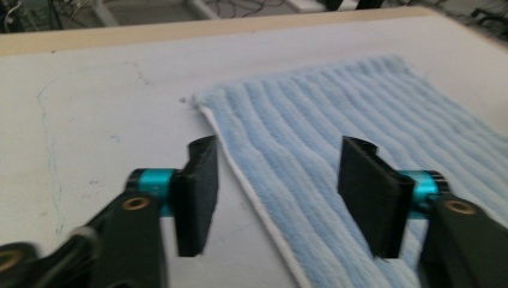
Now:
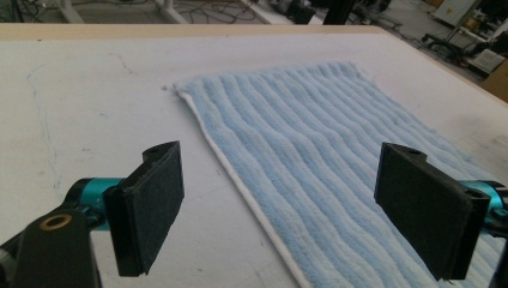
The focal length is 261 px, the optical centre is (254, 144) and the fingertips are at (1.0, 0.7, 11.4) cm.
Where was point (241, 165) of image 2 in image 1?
[270, 197]
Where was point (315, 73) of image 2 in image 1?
[355, 72]
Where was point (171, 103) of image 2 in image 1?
[190, 119]
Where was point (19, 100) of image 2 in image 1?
[27, 123]
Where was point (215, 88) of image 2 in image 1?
[239, 98]
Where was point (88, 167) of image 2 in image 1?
[94, 204]
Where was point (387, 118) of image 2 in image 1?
[445, 124]
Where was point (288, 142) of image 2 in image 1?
[325, 164]
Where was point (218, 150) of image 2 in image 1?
[243, 178]
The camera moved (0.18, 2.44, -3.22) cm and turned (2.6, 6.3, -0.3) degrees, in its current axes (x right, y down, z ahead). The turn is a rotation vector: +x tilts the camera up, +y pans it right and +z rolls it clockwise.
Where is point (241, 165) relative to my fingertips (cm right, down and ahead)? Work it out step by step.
Same point in image 1: (270, 197)
Lens distortion: small
Corrected for the turn = (270, 197) rotated by (-2.6, -6.3, 0.3) degrees = (241, 209)
Shift in y = 209 - 165 = 44 px
Pixels from centre = 209 - 144 = 65 px
Depth = (focal length * move down - pixels from centre * move ahead) / shift = (261 * 2.44 - 65 * (-3.22)) / 44 = (636.84 - (-209.3)) / 44 = 846.14 / 44 = 19.2 cm
Right of the camera = (x - centre x) * depth / focal length = (241 - 254) * 19.2 / 261 = -1.0 cm
Down from the camera = (y - centre y) * depth / focal length = (165 - 144) * 19.2 / 261 = 1.5 cm
Offset = (right, down, depth) - fingertips = (-1.0, 1.5, 19.2) - (1.0, 0.7, 11.4) = (-2.0, 0.8, 7.8) cm
Between the fingers? no
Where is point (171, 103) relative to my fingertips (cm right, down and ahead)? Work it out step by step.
Same point in image 1: (190, 119)
Lens distortion: small
Corrected for the turn = (190, 119) rotated by (-2.6, -6.3, 0.3) degrees = (159, 130)
Shift in y = 130 - 103 = 27 px
Pixels from centre = 130 - 144 = -14 px
Depth = (focal length * move down - pixels from centre * move ahead) / shift = (261 * 2.44 - (-14) * (-3.22)) / 27 = (636.84 - 45.08) / 27 = 591.76 / 27 = 21.9 cm
Right of the camera = (x - centre x) * depth / focal length = (171 - 254) * 21.9 / 261 = -7.0 cm
Down from the camera = (y - centre y) * depth / focal length = (103 - 144) * 21.9 / 261 = -3.4 cm
Offset = (right, down, depth) - fingertips = (-7.0, -3.4, 21.9) - (1.0, 0.7, 11.4) = (-8.0, -4.1, 10.5) cm
Between the fingers? no
